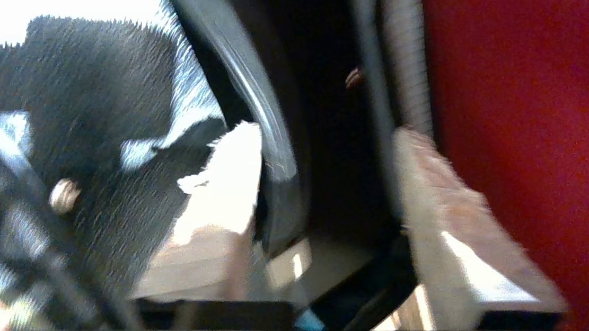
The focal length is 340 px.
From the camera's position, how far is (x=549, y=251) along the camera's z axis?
22.2 centimetres

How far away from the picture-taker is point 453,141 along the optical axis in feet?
0.846

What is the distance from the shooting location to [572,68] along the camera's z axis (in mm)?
175

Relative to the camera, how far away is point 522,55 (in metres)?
0.193

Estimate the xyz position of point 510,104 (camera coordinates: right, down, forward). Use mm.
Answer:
(135, -39, 210)

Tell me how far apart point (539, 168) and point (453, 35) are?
4.03 inches

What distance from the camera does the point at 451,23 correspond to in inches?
8.86

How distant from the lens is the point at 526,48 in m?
0.190

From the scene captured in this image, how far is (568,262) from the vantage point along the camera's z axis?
0.213 m

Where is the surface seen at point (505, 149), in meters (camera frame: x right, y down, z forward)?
(0.141, -0.011, 0.225)

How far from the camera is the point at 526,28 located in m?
0.187

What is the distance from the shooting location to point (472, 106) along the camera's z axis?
0.234 m

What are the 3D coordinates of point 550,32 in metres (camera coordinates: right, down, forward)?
(0.137, -0.071, 0.177)
